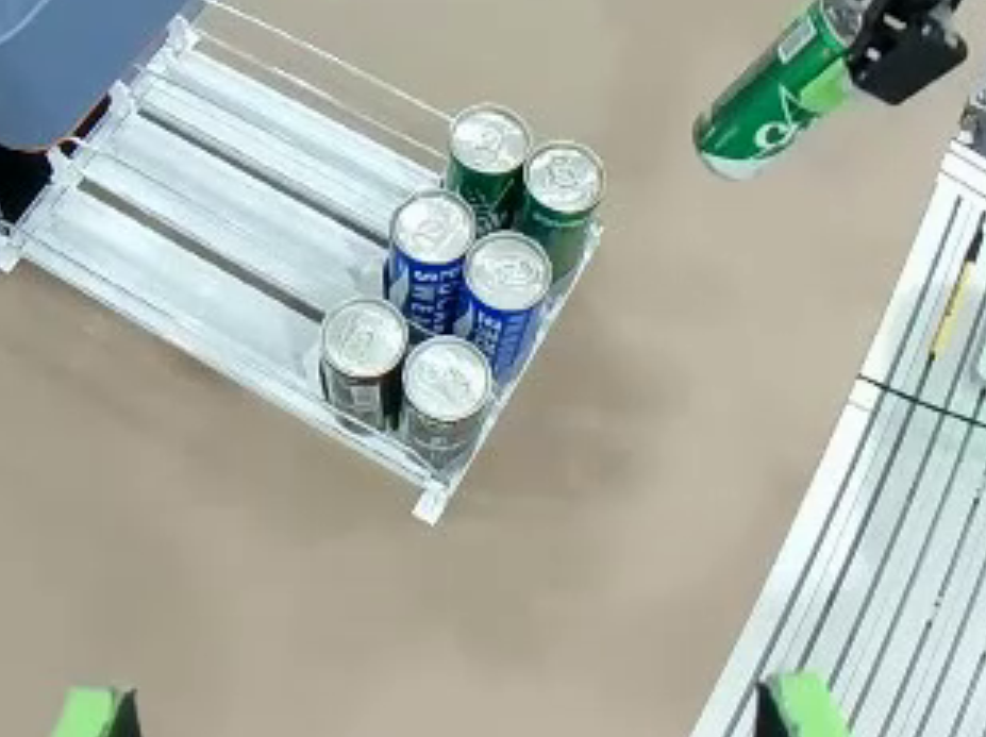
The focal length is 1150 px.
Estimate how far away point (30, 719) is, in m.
0.69
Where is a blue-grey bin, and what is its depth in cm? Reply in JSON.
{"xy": [17, 55], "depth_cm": 51.6}
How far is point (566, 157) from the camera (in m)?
0.71
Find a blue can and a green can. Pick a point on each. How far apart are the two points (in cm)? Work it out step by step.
Blue can: at (505, 269), depth ≈ 67.0 cm
Green can: at (563, 173), depth ≈ 70.2 cm
Difference across the image ≈ 7.2 cm
Depth difference = 70.2 - 67.0 = 3.2 cm
Distance = √(difference across the image² + depth difference²) = √(7.2² + 3.2²) = 7.9 cm
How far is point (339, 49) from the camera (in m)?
0.90
